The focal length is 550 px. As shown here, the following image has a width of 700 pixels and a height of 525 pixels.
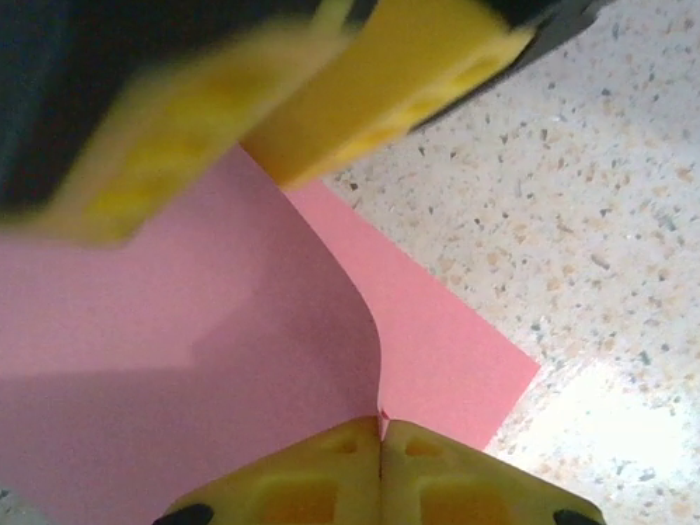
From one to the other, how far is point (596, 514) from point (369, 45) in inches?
2.80

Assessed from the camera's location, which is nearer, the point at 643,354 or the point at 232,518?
the point at 232,518

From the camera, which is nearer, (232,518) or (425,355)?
(232,518)

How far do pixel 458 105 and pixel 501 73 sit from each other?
0.047 feet

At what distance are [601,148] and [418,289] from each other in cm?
7.2

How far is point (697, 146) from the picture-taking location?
164 mm

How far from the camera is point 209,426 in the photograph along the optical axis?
13.2cm

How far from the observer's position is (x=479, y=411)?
0.143 meters

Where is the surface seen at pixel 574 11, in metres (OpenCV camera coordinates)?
(0.031, -0.034, 0.072)

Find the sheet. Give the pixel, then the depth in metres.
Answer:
(135, 337), 0.133 metres

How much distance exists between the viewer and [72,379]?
130mm

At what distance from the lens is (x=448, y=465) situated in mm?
74

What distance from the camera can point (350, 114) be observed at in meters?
0.091

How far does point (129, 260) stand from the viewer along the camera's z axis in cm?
13.5

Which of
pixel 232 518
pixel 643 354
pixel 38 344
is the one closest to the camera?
pixel 232 518

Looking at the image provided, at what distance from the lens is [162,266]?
136 mm

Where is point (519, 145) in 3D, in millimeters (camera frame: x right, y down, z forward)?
(49, -34, 156)
